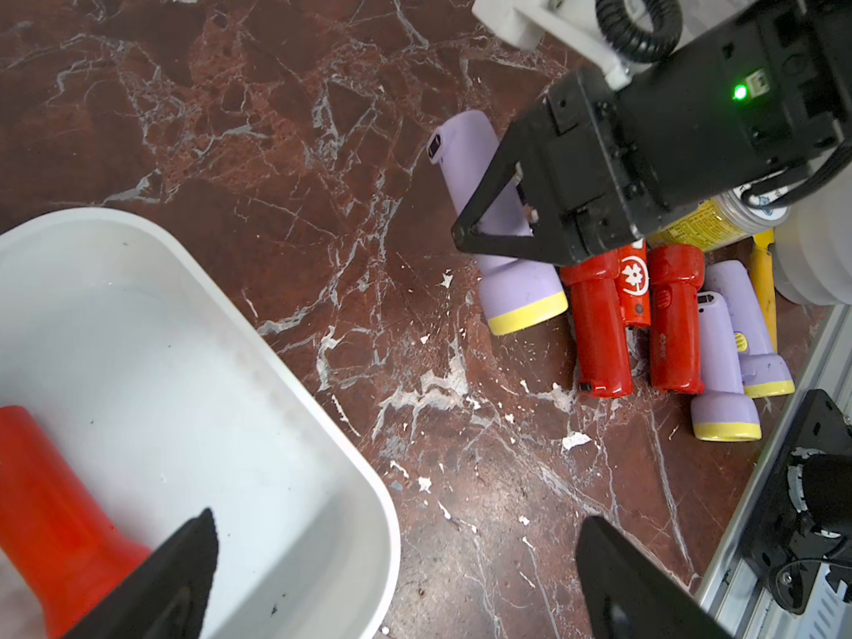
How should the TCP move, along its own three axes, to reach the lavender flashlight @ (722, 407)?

27.1 cm right / 14.2 cm down / 20.7 cm forward

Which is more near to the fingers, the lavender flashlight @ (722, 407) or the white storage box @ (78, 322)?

the white storage box

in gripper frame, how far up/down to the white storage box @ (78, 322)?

3.4 cm down

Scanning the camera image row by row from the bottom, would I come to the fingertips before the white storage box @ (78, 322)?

yes

